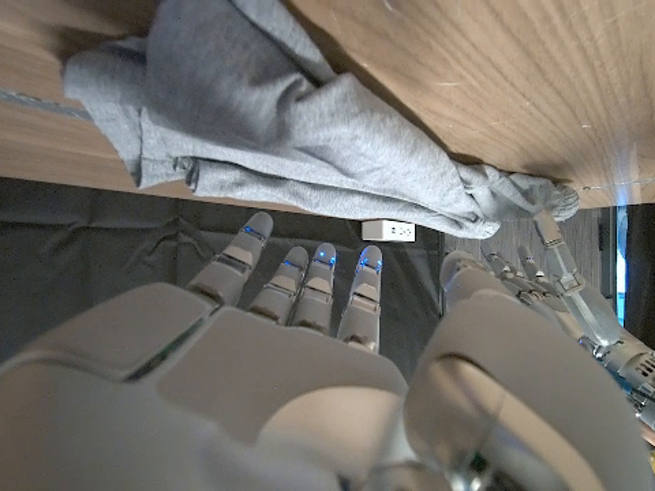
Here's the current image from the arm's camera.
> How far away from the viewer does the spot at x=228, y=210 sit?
0.527 metres
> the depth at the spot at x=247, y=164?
0.271 metres
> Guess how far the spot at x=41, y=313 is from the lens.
0.372 metres
